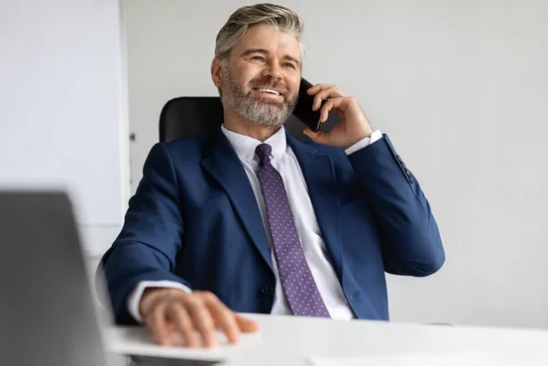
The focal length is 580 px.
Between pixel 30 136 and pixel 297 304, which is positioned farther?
pixel 30 136

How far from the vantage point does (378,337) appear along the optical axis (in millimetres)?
653

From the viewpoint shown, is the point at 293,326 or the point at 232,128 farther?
the point at 232,128

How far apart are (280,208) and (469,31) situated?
1.44 m

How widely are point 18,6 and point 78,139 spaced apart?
1.85ft

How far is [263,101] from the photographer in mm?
1577

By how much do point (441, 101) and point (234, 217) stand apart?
1.35 m

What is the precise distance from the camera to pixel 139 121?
91.5 inches

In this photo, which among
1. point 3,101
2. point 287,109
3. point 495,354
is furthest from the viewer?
point 3,101

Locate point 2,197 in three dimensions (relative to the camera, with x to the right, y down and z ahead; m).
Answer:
(-0.16, 0.01, 0.34)

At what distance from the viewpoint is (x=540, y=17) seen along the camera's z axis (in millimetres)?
2402

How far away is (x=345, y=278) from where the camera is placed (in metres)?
1.33

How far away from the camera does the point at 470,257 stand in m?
2.42

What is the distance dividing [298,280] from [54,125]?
1.44 meters

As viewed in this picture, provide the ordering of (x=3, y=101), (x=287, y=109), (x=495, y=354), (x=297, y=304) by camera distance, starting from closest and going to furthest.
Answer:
(x=495, y=354) < (x=297, y=304) < (x=287, y=109) < (x=3, y=101)

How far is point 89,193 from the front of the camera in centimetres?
234

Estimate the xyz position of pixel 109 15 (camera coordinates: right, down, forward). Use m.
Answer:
(-0.65, -0.66, 2.32)

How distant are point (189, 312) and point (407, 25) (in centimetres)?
202

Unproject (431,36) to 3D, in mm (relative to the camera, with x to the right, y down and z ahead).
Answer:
(647, -602, 2393)

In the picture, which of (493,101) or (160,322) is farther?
(493,101)

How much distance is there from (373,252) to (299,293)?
0.79ft

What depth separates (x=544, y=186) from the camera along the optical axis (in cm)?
240

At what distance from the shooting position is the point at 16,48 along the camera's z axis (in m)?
2.29
